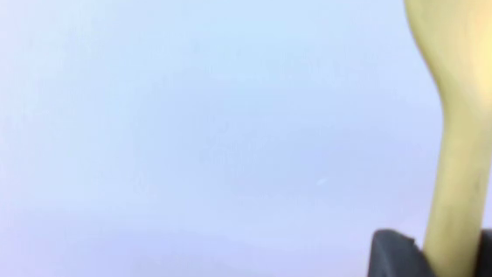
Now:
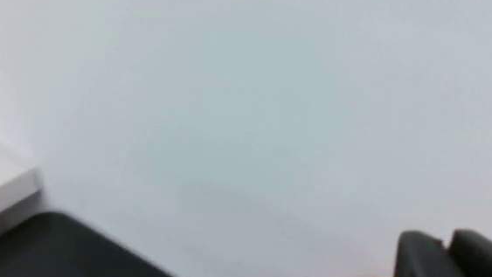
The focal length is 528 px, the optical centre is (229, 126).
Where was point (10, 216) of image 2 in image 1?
out of view
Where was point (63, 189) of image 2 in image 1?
out of view
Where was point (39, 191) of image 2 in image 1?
out of view
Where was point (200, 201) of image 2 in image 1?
[100, 251]
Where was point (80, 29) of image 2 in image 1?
out of view
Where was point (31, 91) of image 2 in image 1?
out of view
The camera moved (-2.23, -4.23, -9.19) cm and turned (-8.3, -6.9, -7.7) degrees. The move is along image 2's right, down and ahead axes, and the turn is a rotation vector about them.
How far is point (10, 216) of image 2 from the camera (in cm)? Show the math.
In image 1: out of view, so can't triangulate
Estimated depth ≈ 61.2 cm
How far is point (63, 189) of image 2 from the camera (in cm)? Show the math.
In image 1: out of view, so can't triangulate
Estimated depth ≈ 57.4 cm
